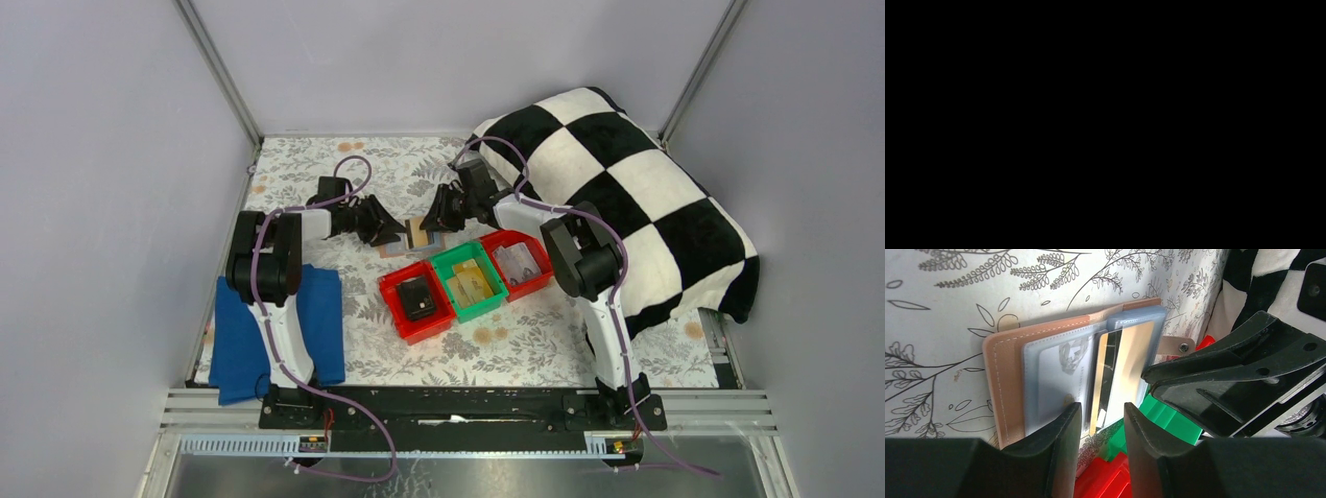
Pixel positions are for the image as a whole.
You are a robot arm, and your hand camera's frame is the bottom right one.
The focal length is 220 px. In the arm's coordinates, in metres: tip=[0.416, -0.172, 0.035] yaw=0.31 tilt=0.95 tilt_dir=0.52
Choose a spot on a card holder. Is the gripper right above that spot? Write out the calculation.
Card holder: pixel (1007, 379)
Spot straight below the gripper: (1085, 393)
Error right in the picture: about -0.046 m
Error up in the picture: about 0.044 m
Picture right, in the arm's axes = (cos(yaw), sin(yaw)) = (cos(0.31), sin(0.31)) = (0.952, 0.305)
Picture up, in the arm's axes = (-sin(yaw), cos(yaw)) = (-0.305, 0.952)
Move = error right * picture right + error up * picture up = -0.046 * (0.952, 0.305) + 0.044 * (-0.305, 0.952) = (-0.057, 0.028) m
Target = tip + move = (0.416, -0.172) + (-0.057, 0.028) = (0.359, -0.144) m
Distance to move = sqrt((-0.057)^2 + 0.028^2) = 0.064 m
Lined up (within 0.02 m)? 0.064 >= 0.02, so no
